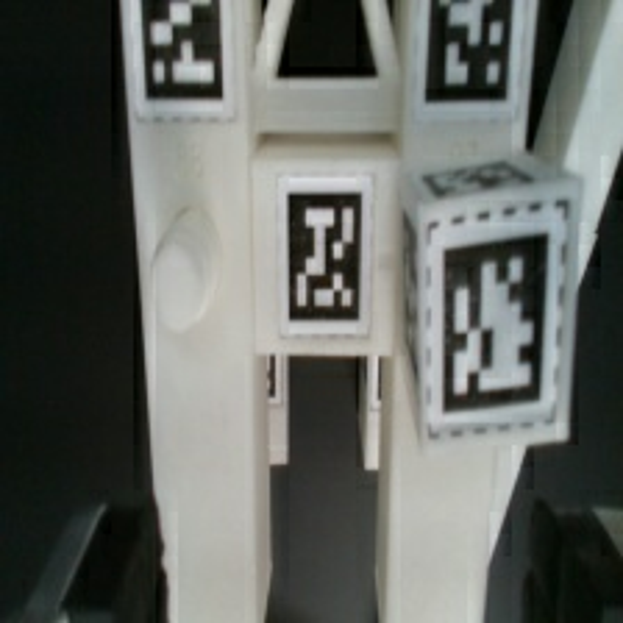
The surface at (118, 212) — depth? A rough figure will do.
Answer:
0.22 m
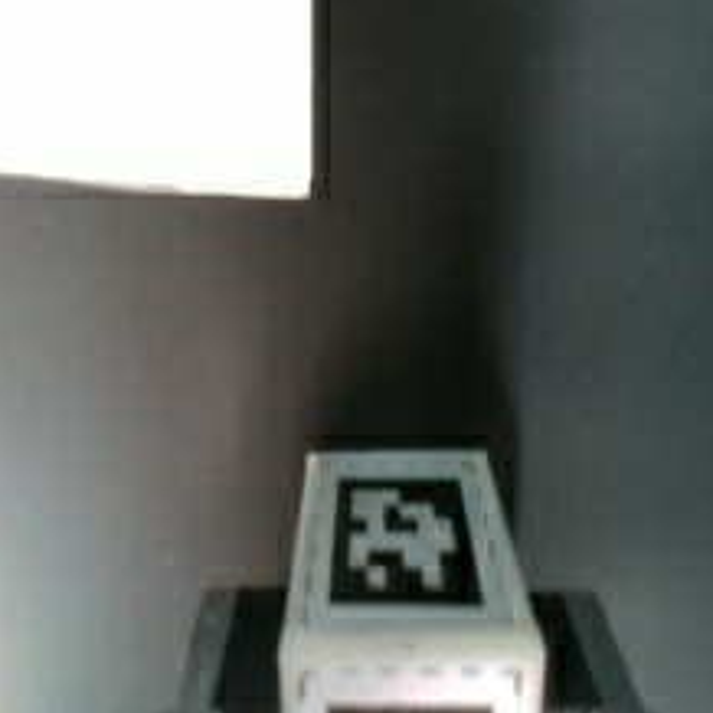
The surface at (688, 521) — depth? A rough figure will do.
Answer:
0.09 m
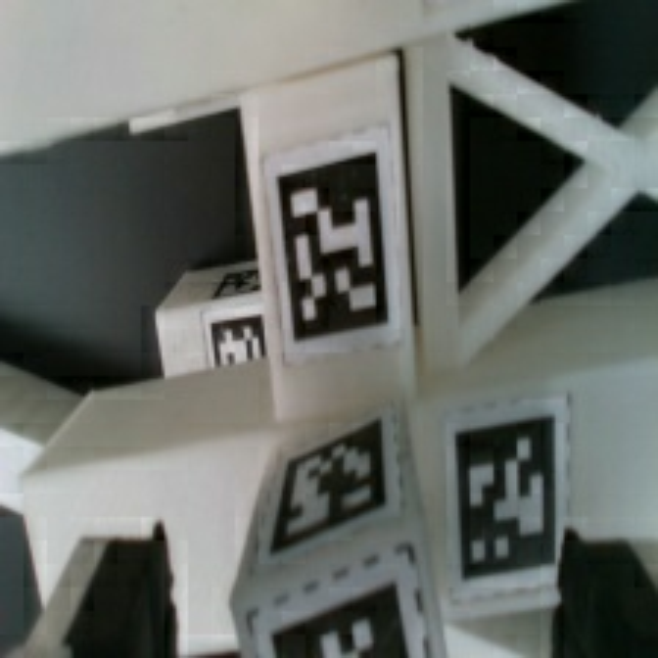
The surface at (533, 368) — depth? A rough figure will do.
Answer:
0.10 m
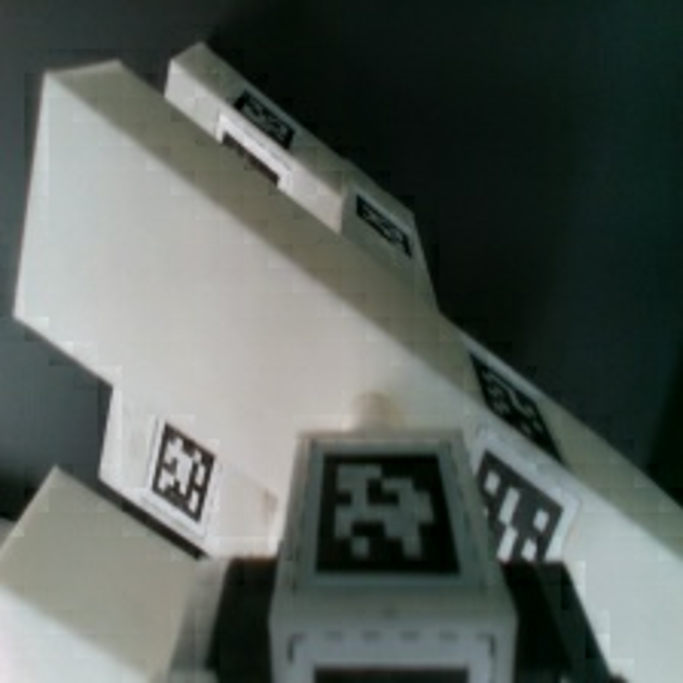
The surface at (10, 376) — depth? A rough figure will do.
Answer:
0.21 m
